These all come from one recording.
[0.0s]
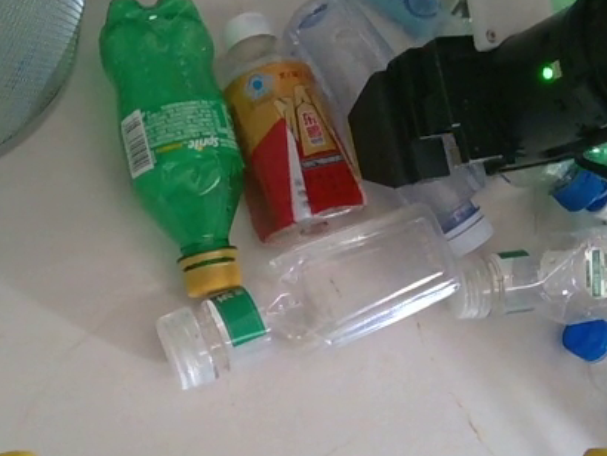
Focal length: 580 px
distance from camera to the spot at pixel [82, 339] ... 29.8 centimetres
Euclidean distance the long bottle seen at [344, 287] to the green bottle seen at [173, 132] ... 11.8 centimetres
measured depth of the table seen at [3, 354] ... 28.2 centimetres
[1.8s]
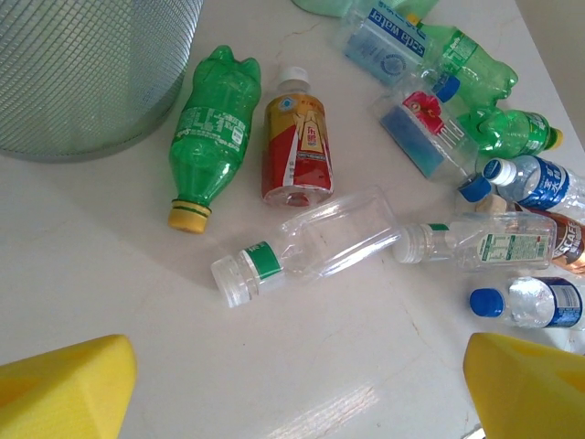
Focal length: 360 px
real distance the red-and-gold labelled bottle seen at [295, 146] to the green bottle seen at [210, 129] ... 7.2 centimetres
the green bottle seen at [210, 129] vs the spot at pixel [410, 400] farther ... the spot at pixel [410, 400]
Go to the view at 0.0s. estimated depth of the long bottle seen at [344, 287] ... 30.9 centimetres
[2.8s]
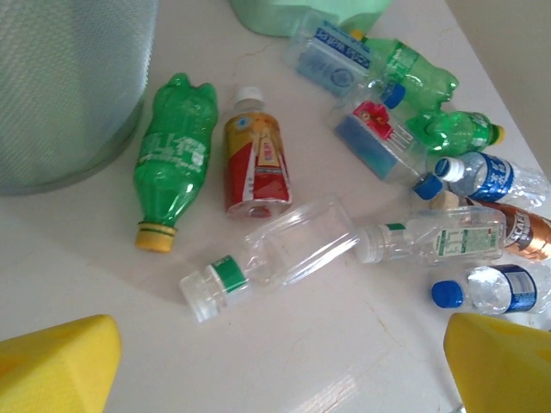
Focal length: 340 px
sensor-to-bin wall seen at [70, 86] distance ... 18.5 centimetres
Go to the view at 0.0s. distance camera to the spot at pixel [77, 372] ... 29.2 centimetres
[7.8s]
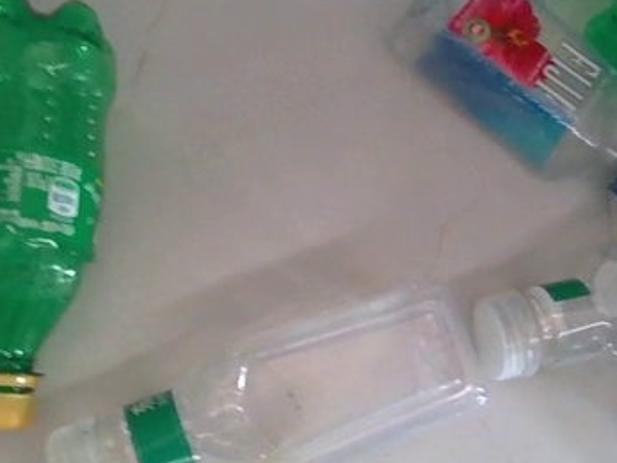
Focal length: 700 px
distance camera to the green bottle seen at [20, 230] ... 24.4 centimetres
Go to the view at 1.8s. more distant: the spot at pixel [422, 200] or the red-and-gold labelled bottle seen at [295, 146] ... the spot at pixel [422, 200]
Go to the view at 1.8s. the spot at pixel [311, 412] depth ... 31.0 centimetres
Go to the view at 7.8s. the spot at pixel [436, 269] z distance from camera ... 34.4 centimetres
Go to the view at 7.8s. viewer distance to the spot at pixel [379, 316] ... 32.8 centimetres
